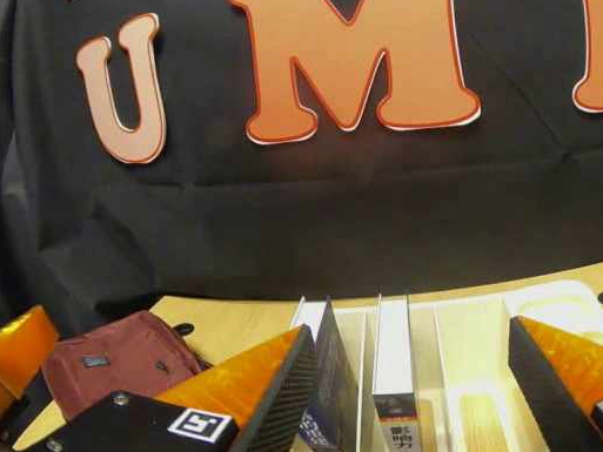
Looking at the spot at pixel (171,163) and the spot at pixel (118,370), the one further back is the spot at pixel (171,163).
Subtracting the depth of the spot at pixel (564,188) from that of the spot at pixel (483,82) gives -7.2 cm.
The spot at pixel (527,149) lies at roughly 49.6 cm from the camera.
